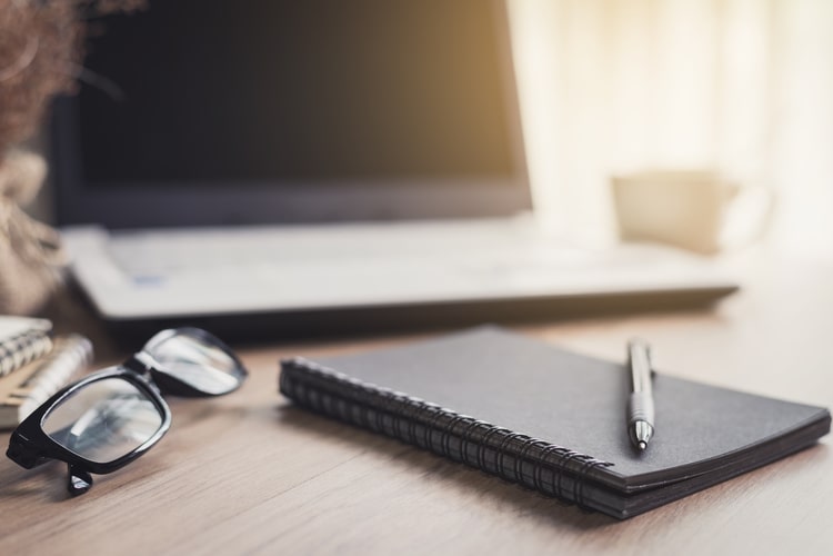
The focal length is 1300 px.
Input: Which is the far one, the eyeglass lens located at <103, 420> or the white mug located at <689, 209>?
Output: white mug
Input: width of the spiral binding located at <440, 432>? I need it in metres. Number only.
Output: 0.02
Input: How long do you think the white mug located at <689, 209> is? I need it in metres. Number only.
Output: 0.11
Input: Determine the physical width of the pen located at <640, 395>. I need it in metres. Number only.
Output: 0.01
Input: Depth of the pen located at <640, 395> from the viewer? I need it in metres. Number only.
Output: 0.54
